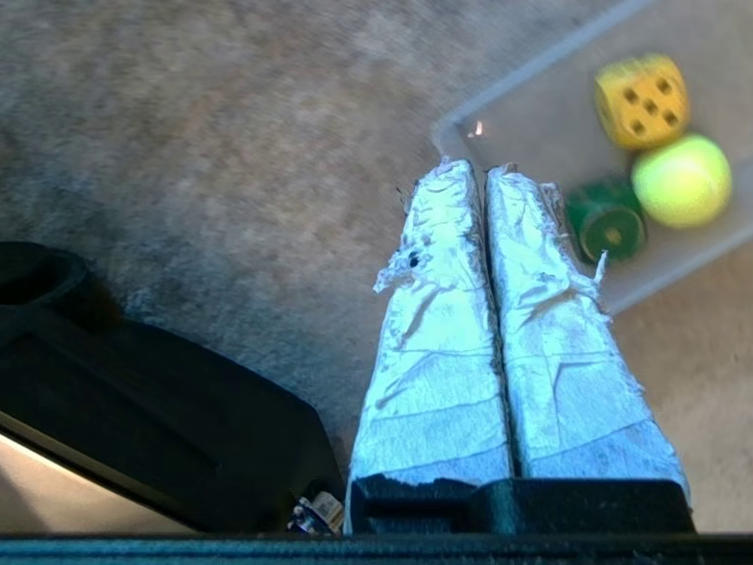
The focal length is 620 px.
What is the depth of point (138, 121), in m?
0.47
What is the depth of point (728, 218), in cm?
43.6
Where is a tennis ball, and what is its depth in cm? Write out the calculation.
Location: (682, 172)
Opposite edges: (641, 203), (729, 164)
Apparent span = sqrt((729 - 641)**2 + (203 - 164)**2) = 96 px
Actual span ~ 6.3 cm
Distance from the camera = focal length * actual span / apparent span = 620 * 6.3 / 96 = 40.7 cm
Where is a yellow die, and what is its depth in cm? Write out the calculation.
Location: (640, 85)
Opposite edges: (631, 59), (652, 146)
Apparent span = sqrt((652 - 631)**2 + (146 - 59)**2) = 89 px
Actual span ~ 6.0 cm
Distance from the camera = focal length * actual span / apparent span = 620 * 6.0 / 89 = 41.8 cm
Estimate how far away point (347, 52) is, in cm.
45.0
